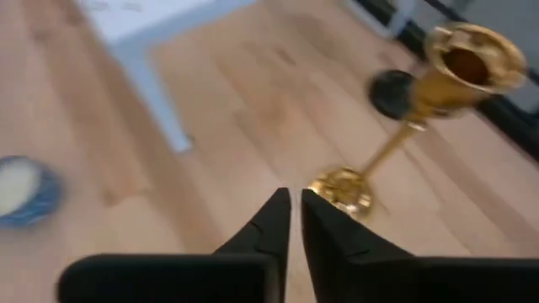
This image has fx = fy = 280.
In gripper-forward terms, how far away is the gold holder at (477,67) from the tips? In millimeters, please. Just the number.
14
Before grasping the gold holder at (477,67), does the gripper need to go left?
no
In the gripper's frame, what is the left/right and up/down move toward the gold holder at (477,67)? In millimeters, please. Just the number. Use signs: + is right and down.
(69, -50)
